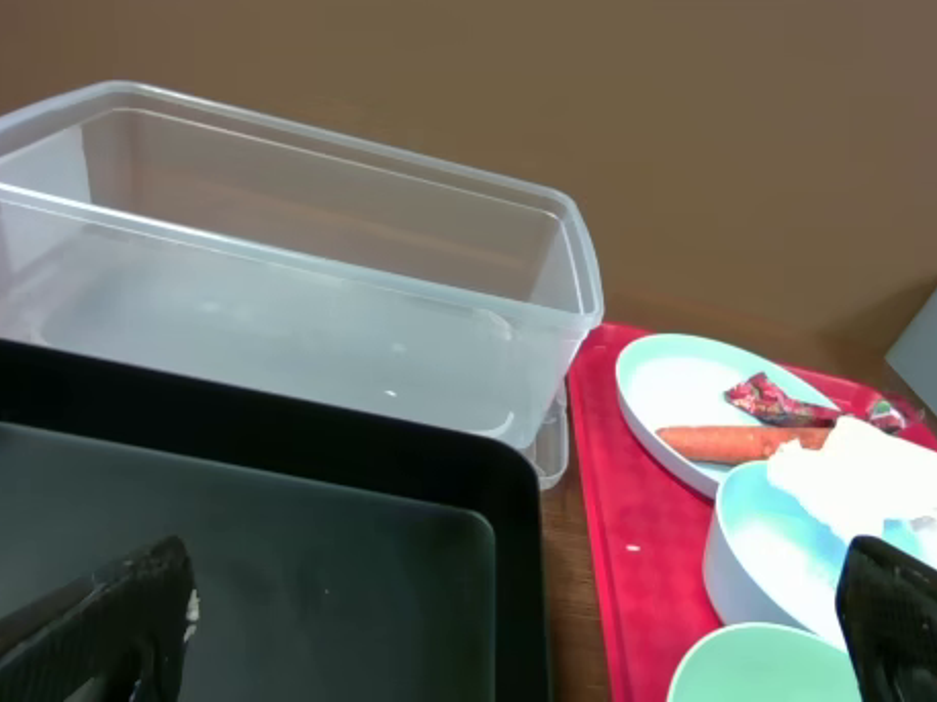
in the photo, which way should the gripper shift sideways to get out of the way of the black tray at (56, 457)? right
Gripper stays still; the red tray at (647, 514) moves. Left or right in the image to align? left
